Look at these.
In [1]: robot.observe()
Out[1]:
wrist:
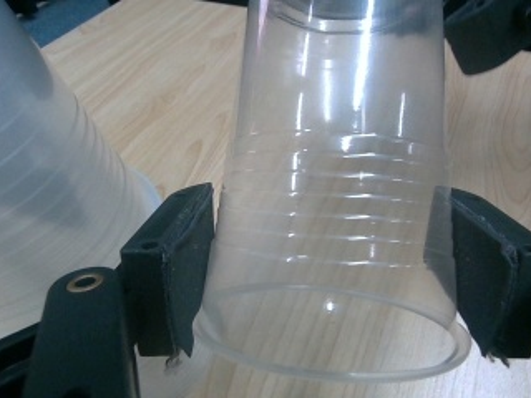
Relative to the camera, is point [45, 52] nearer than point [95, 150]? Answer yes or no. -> no
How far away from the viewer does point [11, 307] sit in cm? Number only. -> 9.1
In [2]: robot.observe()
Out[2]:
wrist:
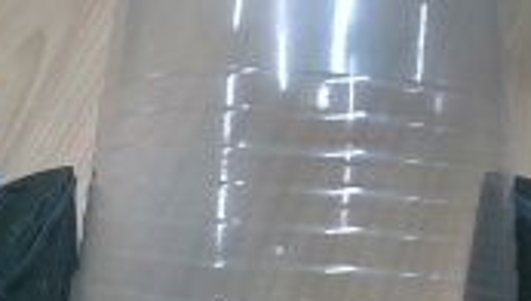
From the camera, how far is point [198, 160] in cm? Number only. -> 8.8
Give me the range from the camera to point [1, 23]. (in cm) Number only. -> 27.5
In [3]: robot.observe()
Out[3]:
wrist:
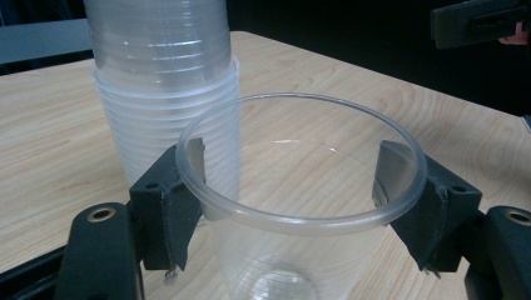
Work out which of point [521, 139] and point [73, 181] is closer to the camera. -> point [73, 181]
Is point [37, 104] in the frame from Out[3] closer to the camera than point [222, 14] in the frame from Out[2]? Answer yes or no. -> no
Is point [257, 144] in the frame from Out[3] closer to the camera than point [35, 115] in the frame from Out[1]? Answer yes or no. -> no
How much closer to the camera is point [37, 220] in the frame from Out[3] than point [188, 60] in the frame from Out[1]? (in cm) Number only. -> 19.8
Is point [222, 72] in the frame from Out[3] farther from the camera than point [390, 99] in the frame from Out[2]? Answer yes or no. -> yes
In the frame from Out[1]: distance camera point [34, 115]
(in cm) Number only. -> 7.8
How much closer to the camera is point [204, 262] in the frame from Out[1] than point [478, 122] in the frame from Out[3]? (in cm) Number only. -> 21.7
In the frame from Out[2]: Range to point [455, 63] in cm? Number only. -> 9.4
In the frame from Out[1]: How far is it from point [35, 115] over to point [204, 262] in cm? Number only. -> 4.9
